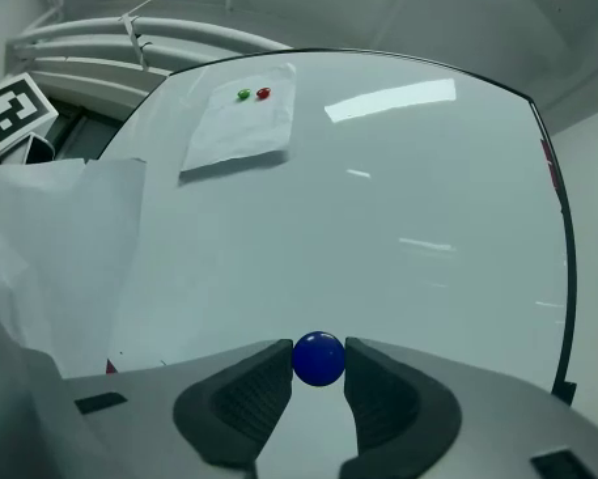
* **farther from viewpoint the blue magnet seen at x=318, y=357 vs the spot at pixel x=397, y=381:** blue magnet seen at x=318, y=357
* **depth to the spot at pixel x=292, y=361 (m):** 0.100
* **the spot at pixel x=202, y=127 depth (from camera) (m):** 0.359
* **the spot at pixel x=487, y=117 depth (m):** 0.225
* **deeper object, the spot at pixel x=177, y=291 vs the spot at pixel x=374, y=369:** spot at pixel x=177, y=291
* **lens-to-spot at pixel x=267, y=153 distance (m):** 0.287
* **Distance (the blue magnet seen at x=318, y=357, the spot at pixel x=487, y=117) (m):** 0.448
